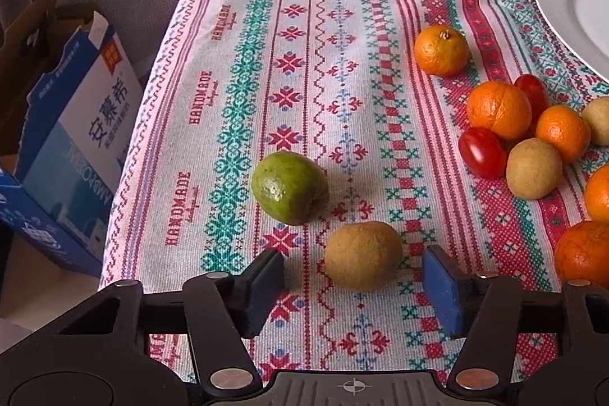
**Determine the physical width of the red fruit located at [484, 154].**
0.022m

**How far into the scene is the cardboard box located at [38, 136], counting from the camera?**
0.321m

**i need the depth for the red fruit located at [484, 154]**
0.187m

